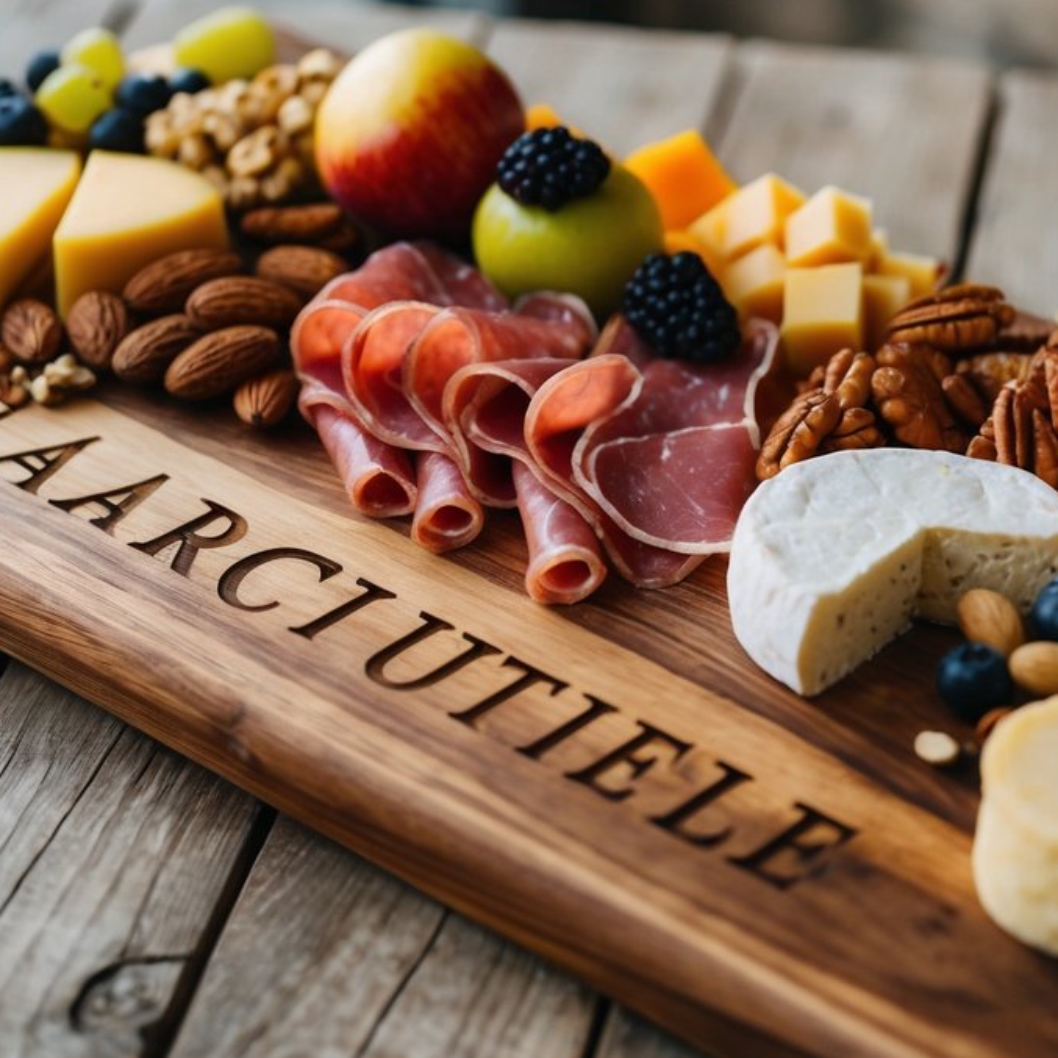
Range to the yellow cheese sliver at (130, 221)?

Roughly 86.9 cm.

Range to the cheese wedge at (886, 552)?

Roughly 73.3 cm.

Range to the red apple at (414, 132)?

Roughly 88.4 cm.

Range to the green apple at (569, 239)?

Roughly 85.8 cm.

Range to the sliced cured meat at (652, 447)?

Roughly 80.0 cm.

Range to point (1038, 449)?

Roughly 78.1 cm.

